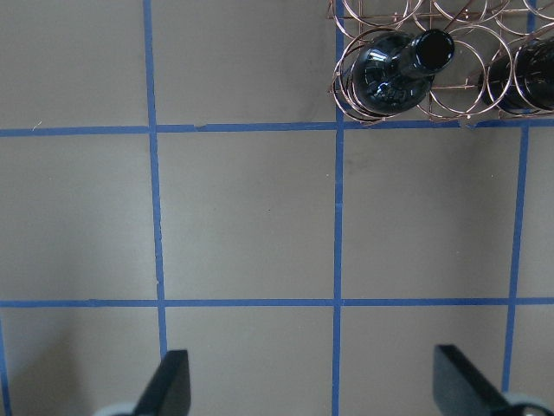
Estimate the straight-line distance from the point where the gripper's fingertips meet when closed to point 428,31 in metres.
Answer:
0.218

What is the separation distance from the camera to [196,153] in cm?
52.8

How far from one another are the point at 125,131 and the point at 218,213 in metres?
0.162

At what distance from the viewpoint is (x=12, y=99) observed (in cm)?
52.3

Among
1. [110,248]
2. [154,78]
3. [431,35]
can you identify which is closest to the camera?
[431,35]

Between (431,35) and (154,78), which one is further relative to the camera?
(154,78)

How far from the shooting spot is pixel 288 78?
511 mm

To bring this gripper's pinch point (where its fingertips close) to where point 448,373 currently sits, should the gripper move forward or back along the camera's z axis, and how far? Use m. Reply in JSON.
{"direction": "back", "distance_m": 0.028}

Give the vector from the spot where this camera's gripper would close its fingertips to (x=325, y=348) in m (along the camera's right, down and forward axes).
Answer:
(0.049, 0.142, 0.403)

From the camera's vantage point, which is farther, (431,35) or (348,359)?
(348,359)

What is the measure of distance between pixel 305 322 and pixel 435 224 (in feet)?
0.729

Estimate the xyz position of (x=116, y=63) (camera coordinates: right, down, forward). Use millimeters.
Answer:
(-213, -182, 513)

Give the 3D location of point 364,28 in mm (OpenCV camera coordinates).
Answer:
(103, -222, 500)

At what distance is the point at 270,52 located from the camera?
0.507m

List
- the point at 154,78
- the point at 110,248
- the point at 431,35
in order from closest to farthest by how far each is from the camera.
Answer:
the point at 431,35 < the point at 154,78 < the point at 110,248

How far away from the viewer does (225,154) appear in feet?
1.730

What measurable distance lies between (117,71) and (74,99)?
6.9 cm

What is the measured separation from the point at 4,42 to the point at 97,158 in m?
0.187

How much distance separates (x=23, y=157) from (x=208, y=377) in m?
0.395

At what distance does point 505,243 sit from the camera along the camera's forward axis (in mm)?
535

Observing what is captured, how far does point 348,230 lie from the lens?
53.8 centimetres

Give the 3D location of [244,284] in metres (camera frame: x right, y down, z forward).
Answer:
(-0.052, 0.110, 0.552)

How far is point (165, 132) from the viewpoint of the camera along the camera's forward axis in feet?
1.721

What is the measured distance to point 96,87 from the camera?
0.518 m

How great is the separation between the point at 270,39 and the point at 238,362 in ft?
1.445

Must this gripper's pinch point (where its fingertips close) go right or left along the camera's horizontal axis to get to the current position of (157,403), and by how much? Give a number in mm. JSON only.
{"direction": "left", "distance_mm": 45}
